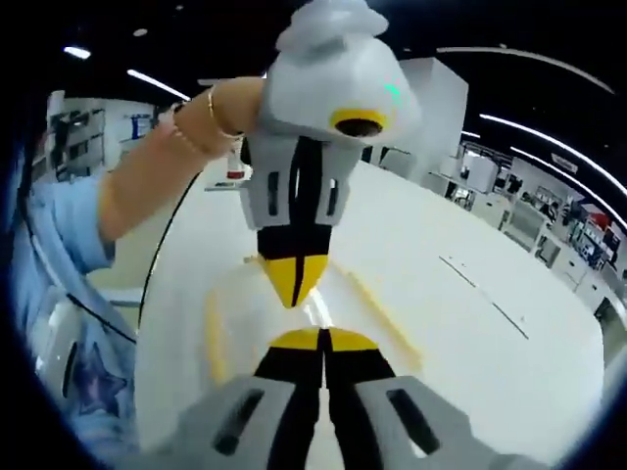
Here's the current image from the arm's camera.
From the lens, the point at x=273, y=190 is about one hundred twenty-two millimetres away.
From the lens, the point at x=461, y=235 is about four hundred four millimetres away.
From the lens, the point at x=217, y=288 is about one hundred seventy-two millimetres away.
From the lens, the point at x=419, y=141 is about two thousand four hundred thirty-four millimetres away.
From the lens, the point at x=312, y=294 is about one hundred eighty-nine millimetres away.
